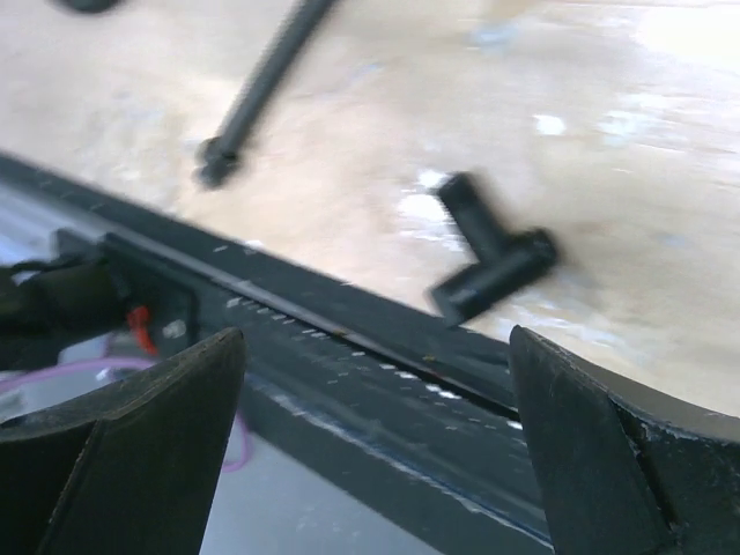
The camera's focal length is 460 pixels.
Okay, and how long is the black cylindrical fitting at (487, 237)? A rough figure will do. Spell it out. Four centimetres.
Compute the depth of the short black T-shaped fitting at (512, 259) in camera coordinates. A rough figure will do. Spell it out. Twenty centimetres.
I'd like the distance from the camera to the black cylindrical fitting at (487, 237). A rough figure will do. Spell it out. Twenty-one centimetres.
